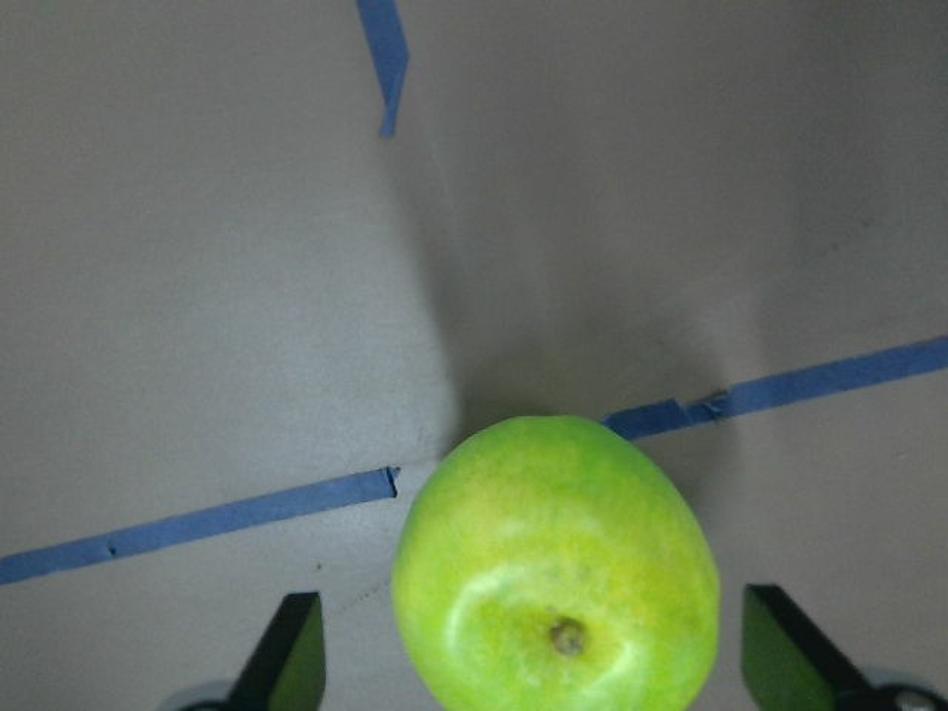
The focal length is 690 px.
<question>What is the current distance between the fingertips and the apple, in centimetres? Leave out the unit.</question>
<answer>1.3</answer>
